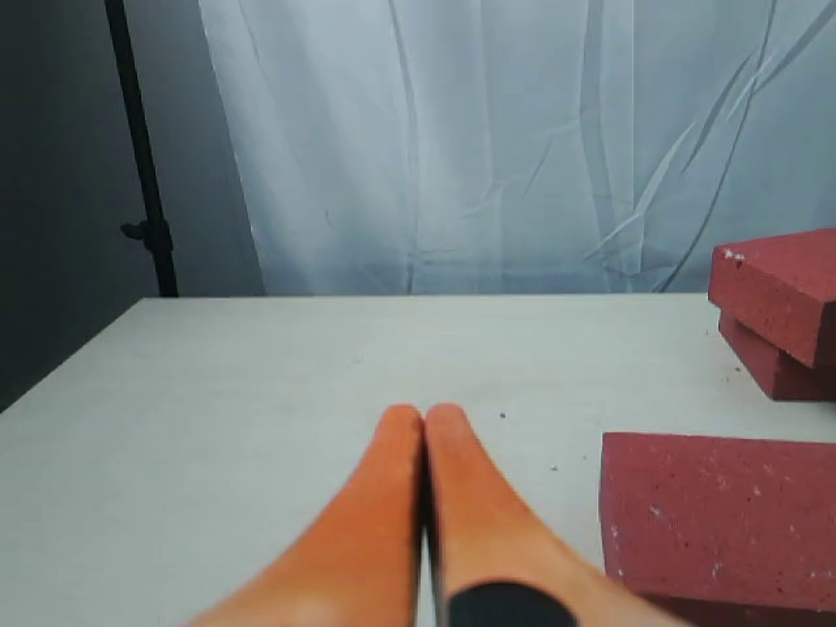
How far sideways, vertically and forward or back is the lone brick seen at (725, 523) from the tool tip?
a: 0.150 m left / 0.150 m down / 0.157 m forward
b: 0.150 m right / 0.150 m up / 0.157 m forward
c: 0.150 m right / 0.150 m down / 0.157 m forward
d: 0.150 m left / 0.150 m up / 0.157 m forward
c: 0.150 m right / 0.150 m down / 0.157 m forward
